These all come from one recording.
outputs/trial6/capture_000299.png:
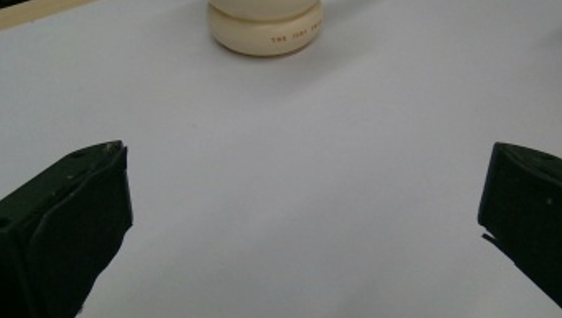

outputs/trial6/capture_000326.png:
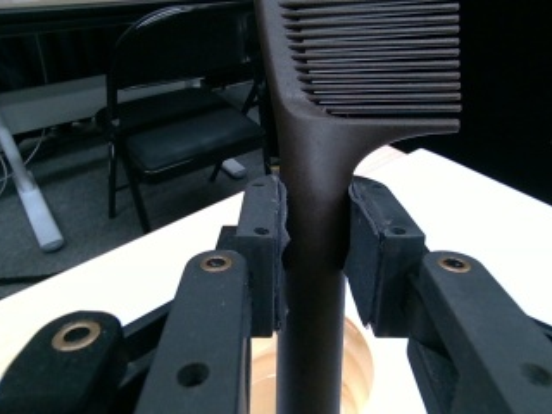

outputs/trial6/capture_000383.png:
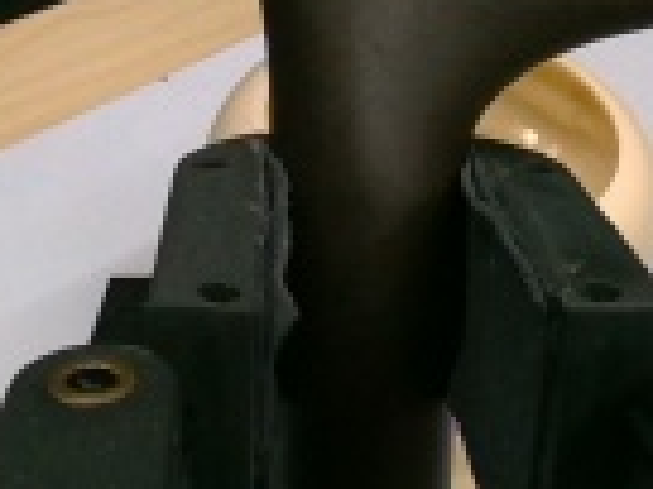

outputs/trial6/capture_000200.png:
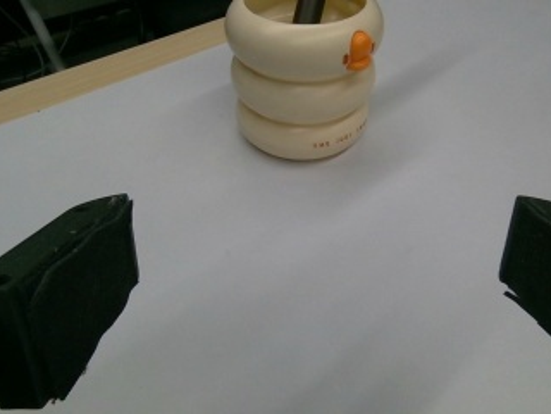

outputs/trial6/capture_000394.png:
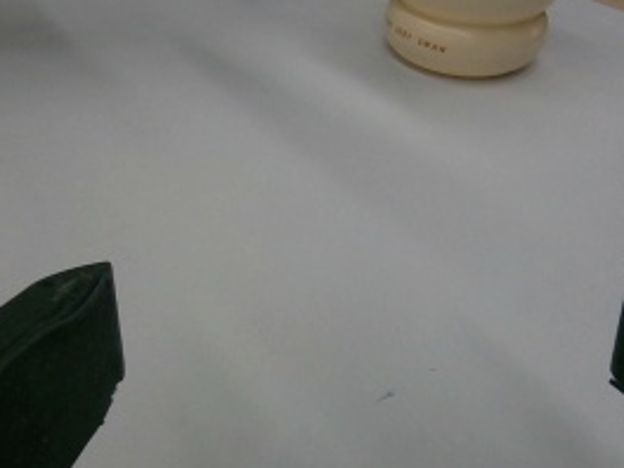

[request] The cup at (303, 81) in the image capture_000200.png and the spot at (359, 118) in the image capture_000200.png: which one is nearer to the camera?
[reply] Of the cup at (303, 81) in the image capture_000200.png and the spot at (359, 118) in the image capture_000200.png, the one in front from the camera's view is the cup at (303, 81) in the image capture_000200.png.
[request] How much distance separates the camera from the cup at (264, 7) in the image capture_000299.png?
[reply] Relative to the camera, the cup at (264, 7) in the image capture_000299.png sits at a depth of 10.3 in.
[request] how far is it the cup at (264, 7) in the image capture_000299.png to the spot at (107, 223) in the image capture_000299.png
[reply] In the real scene, the cup at (264, 7) in the image capture_000299.png and the spot at (107, 223) in the image capture_000299.png are separated by 8.7 in, point to point.
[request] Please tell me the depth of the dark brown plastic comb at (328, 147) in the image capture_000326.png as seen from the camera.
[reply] The depth at the dark brown plastic comb at (328, 147) in the image capture_000326.png is 3.8 in.
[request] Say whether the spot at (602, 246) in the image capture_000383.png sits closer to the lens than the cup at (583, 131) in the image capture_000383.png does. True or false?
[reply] true
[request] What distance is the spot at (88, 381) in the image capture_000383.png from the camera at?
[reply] Seen from the camera, the spot at (88, 381) in the image capture_000383.png lies at a depth of 2.9 in.
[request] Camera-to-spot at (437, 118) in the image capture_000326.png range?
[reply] Judging by eye, the spot at (437, 118) in the image capture_000326.png is 3.8 in from the camera.
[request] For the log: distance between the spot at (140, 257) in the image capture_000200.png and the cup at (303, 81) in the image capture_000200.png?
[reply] The spot at (140, 257) in the image capture_000200.png and the cup at (303, 81) in the image capture_000200.png sit about 5.7 in from each other.
